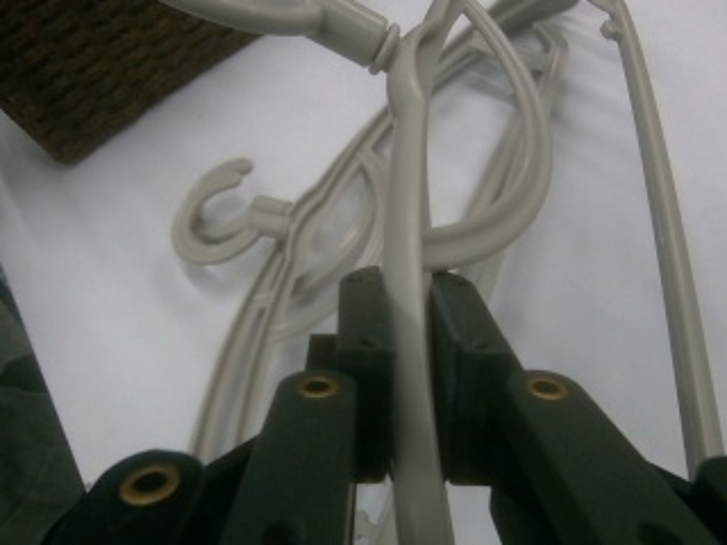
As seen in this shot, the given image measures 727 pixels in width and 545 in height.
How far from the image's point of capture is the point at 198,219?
308mm

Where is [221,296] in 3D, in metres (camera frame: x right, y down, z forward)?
(-0.080, 0.013, 0.278)

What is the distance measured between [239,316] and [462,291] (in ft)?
0.599

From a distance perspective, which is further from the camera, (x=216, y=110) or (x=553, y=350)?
(x=216, y=110)

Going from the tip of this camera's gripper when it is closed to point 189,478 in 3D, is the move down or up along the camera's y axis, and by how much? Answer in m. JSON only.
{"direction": "down", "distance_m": 0.017}

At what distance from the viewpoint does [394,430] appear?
0.080 meters

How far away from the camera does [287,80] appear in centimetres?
36.3

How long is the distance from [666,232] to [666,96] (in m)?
0.095

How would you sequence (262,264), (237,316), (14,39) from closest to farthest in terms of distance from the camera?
(237,316) → (262,264) → (14,39)

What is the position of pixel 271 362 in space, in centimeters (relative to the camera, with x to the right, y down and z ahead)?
(-4.6, 4.5, 24.9)

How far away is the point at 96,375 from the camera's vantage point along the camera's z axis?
0.270 meters

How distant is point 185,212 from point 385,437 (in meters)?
0.264

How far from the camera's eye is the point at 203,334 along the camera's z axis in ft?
0.877

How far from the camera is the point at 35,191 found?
1.202ft

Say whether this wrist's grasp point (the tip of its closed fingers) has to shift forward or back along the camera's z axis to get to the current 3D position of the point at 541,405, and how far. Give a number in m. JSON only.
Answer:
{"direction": "back", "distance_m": 0.046}

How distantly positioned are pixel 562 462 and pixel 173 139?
1.193 ft

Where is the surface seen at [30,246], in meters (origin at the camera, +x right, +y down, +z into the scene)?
(-0.232, -0.018, 0.338)

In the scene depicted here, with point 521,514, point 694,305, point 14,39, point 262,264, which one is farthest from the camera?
point 14,39

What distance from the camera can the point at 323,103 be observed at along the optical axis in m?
0.340

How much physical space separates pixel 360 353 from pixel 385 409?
10 millimetres

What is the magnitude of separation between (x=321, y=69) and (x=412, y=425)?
0.332m

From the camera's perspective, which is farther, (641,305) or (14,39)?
(14,39)

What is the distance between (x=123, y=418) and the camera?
25.2 centimetres

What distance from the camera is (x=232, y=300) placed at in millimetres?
274

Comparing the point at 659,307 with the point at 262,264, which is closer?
the point at 659,307

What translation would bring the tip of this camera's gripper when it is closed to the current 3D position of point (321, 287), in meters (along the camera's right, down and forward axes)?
(-0.029, 0.001, 0.147)

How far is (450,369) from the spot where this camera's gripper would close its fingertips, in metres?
0.036
